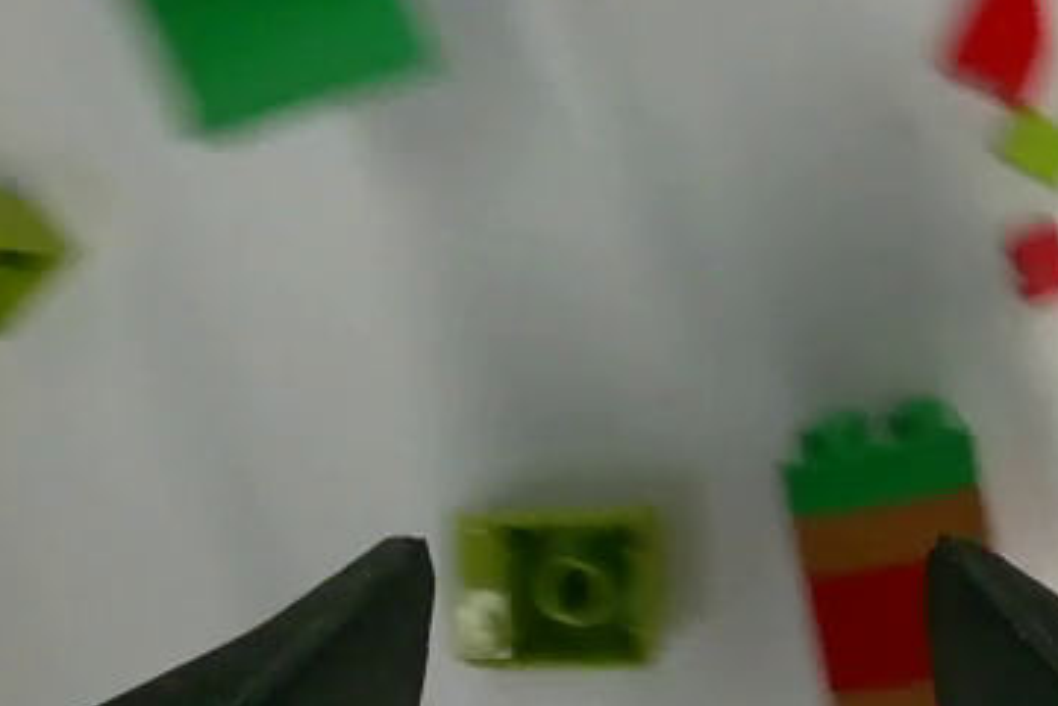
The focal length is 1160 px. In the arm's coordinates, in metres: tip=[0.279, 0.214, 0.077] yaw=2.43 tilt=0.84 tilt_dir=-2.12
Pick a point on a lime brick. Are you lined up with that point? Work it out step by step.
Lime brick: pixel (562, 583)
Going straight down, the gripper lands at: (764, 486)
Gap right in the picture ≈ -0.040 m
Gap up in the picture ≈ -0.018 m
Picture right, in the arm's axes = (cos(yaw), sin(yaw)) = (cos(2.43), sin(2.43)) = (-0.757, 0.653)
Picture up, in the arm's axes = (-sin(yaw), cos(yaw)) = (-0.653, -0.757)
Move = gap right × picture right + gap up × picture up = -0.040 × (-0.757, 0.653) + (-0.018) × (-0.653, -0.757) = (0.042, -0.012) m
Target = tip + move = (0.279, 0.214) + (0.042, -0.012) = (0.321, 0.202) m
Length of the move = √(0.042² + (-0.012)²) = 0.044 m
Lined up (within 0.02 m)? 0.044 ≥ 0.02, so no
